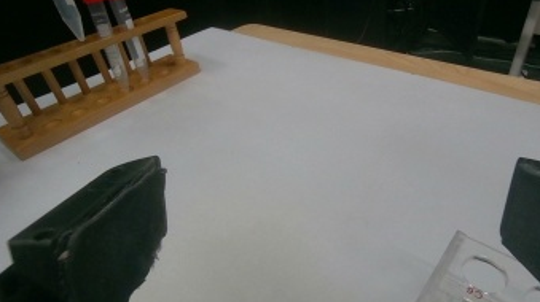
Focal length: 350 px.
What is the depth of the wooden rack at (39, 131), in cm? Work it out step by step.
Physical size ≈ 21.5 cm
Edges: (4, 114), (182, 55)
Apparent size = √((182 − 4)² + (114 − 55)²) = 188 px
Distance from the camera = focal length × physical size / apparent size = 350 × 21.5 / 188 = 40.0 cm
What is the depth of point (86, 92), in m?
0.433
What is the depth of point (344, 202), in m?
0.276
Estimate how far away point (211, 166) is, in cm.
32.5
